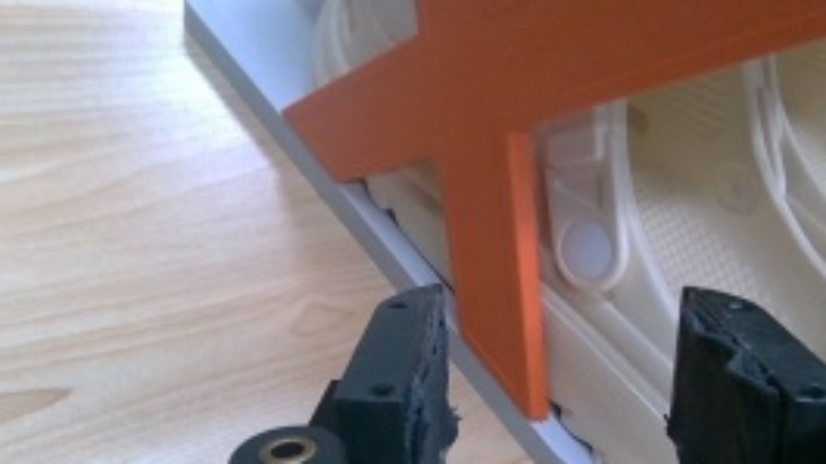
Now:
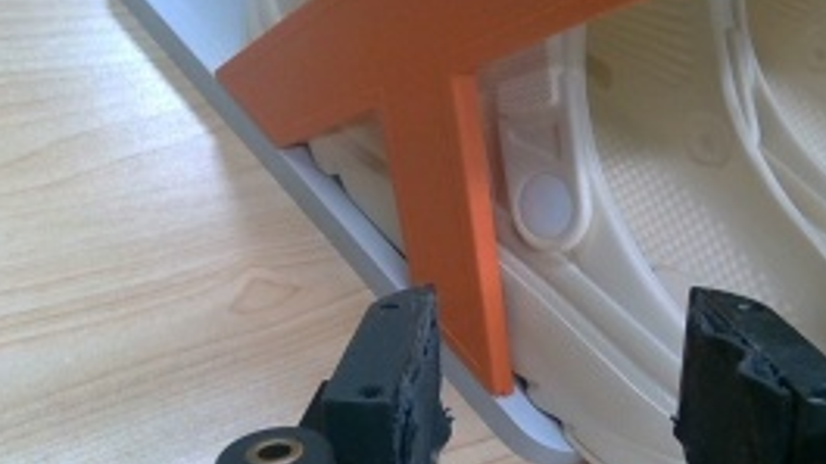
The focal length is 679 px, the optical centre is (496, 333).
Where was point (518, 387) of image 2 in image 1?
[553, 414]
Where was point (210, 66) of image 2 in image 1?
[277, 106]
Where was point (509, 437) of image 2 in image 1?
[542, 459]
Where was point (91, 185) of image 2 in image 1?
[169, 212]
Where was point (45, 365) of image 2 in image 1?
[126, 377]
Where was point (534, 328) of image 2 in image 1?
[570, 359]
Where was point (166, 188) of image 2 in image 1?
[235, 217]
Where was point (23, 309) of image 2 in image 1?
[108, 325]
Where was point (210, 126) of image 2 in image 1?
[274, 159]
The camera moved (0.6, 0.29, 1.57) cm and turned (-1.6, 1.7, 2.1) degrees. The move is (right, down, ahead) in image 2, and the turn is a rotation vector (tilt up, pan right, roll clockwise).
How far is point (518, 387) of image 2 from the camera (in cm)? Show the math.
In image 1: (553, 414)
Lens distortion: small
With the camera's turn undone = (553, 414) rotated by (1.6, -1.7, -2.1) degrees = (535, 393)
Disparity in x = 535 - 518 = 17 px
Pixels from centre = 535 - 496 = 39 px
Depth = (focal length * move right - pixels from centre * move ahead) / disparity = (679 * 0.6 - 39 * 1.57) / 17 = (407.4 - 61.23) / 17 = 346.17 / 17 = 20.4 cm
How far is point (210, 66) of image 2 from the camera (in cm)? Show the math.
In image 1: (277, 106)
Lens distortion: small
With the camera's turn undone = (277, 106) rotated by (1.6, -1.7, -2.1) degrees = (244, 91)
Disparity in x = 244 - 210 = 34 px
Pixels from centre = 244 - 496 = -252 px
Depth = (focal length * move right - pixels from centre * move ahead) / disparity = (679 * 0.6 - (-252) * 1.57) / 34 = (407.4 - (-395.64)) / 34 = 803.04 / 34 = 23.6 cm
